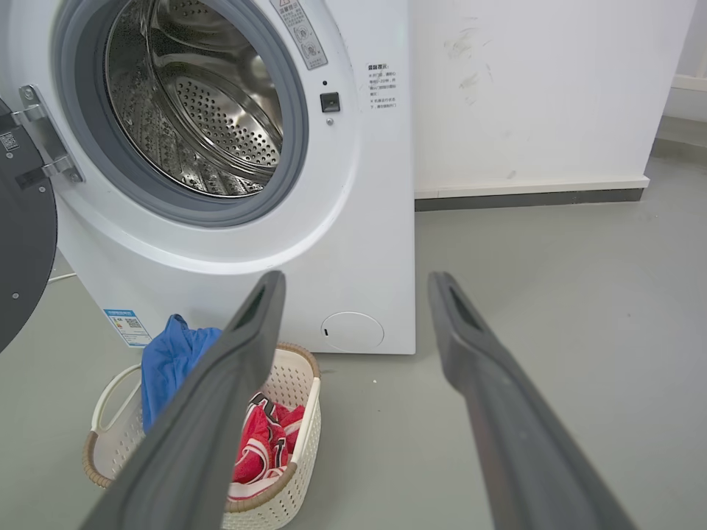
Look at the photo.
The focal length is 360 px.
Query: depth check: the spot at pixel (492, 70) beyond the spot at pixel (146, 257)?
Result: yep
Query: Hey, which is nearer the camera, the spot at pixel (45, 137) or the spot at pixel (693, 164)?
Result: the spot at pixel (45, 137)
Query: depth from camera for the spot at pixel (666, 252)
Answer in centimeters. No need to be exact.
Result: 89 cm
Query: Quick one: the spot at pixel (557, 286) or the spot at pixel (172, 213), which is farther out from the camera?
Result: the spot at pixel (557, 286)
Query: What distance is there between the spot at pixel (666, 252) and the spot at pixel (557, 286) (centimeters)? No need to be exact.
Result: 32 cm
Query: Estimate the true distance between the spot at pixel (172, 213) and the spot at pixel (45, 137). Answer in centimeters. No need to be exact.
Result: 20 cm
